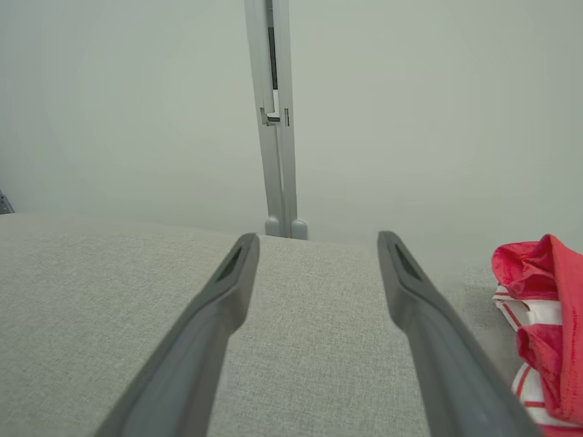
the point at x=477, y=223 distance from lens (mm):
615
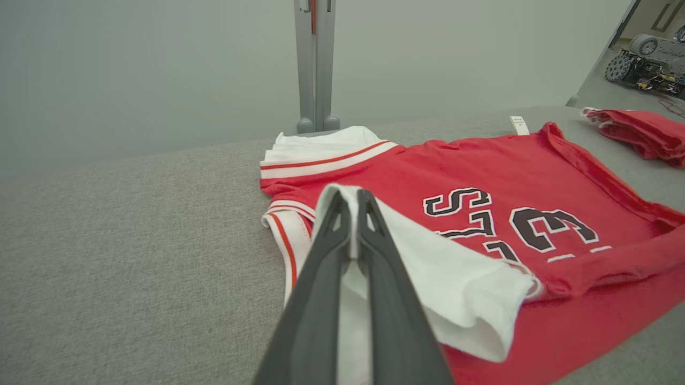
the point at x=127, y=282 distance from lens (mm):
173
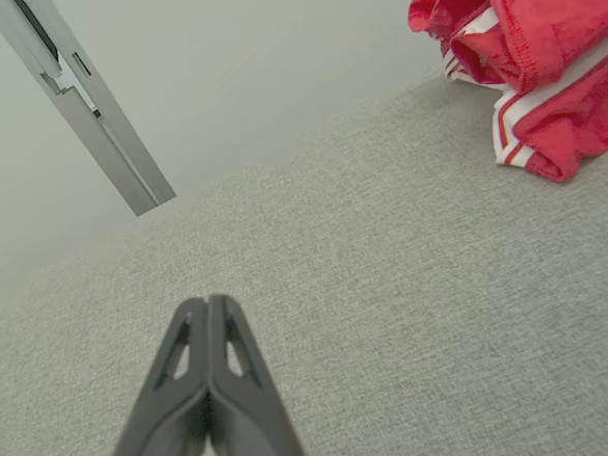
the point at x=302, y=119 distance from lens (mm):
783
